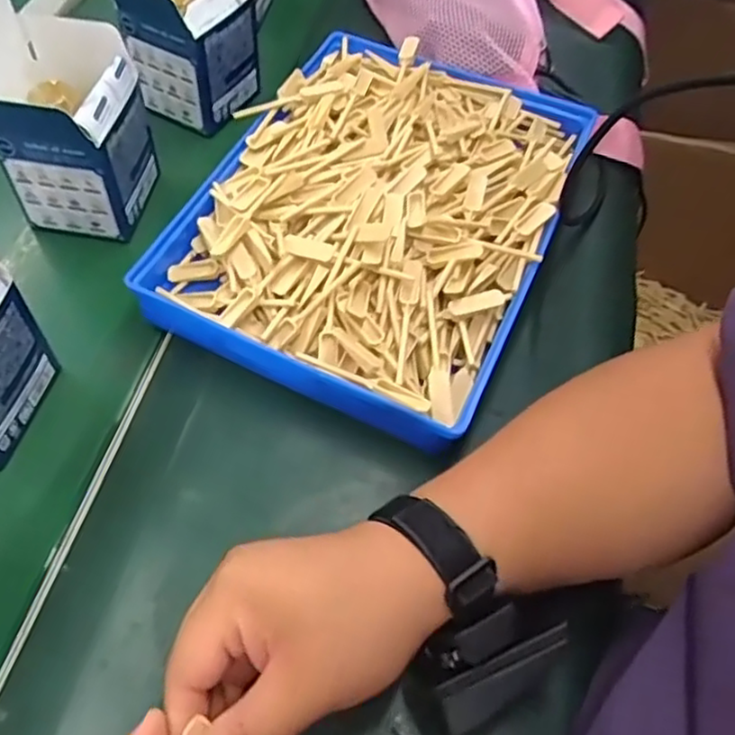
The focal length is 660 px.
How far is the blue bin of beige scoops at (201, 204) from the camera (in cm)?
47.9
